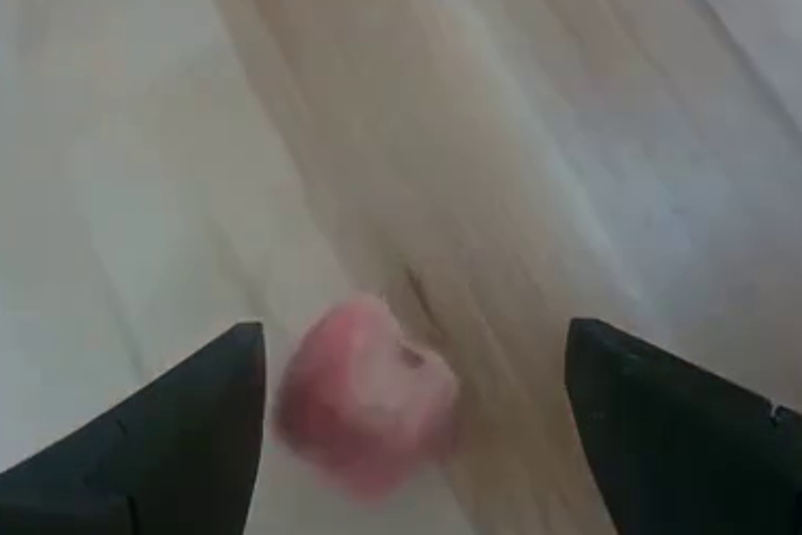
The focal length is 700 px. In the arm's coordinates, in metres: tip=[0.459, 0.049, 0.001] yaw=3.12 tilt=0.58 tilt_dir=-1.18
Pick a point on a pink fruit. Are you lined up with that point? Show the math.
Pink fruit: pixel (364, 399)
Spot straight below the gripper: (419, 344)
Error right in the picture ≈ -0.008 m
Error up in the picture ≈ -0.008 m
Picture right, in the arm's axes = (cos(yaw), sin(yaw)) = (cos(3.12), sin(3.12)) = (-1.000, 0.022)
Picture up, in the arm's axes = (-sin(yaw), cos(yaw)) = (-0.022, -1.000)
Move = error right × picture right + error up × picture up = -0.008 × (-1.000, 0.022) + (-0.008) × (-0.022, -1.000) = (0.008, 0.008) m
Target = tip + move = (0.459, 0.049) + (0.008, 0.008) = (0.467, 0.057) m
Length of the move = √(0.008² + 0.008²) = 0.011 m
Lined up (within 0.02 m)? 0.011 < 0.02, so yes
